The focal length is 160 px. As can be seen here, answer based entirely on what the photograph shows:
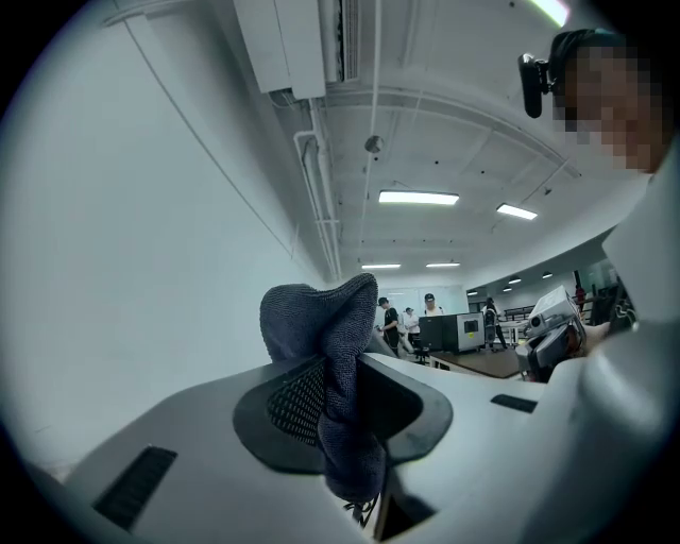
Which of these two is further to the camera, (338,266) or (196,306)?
(338,266)

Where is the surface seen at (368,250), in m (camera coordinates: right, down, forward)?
(0.997, -0.787, 5.361)

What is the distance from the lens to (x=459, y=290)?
5.00 metres

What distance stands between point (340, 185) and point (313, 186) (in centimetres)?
133.8

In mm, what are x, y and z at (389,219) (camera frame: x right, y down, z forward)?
(1297, -1387, 3893)

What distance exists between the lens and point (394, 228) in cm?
429.6

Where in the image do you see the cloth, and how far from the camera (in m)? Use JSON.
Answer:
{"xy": [330, 362], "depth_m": 0.093}

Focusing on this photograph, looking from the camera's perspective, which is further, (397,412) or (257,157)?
(257,157)

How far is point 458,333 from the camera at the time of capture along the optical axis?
1539 millimetres

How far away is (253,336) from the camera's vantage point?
3.853 ft

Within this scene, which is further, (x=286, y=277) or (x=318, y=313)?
(x=286, y=277)

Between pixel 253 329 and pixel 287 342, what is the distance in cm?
135.6

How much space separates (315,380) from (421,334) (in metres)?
2.74

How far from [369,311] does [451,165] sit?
134.70 inches

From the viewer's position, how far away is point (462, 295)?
16.190 feet

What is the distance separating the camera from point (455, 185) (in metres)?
2.56

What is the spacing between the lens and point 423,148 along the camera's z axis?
6.417ft

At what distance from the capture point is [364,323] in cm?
9.8
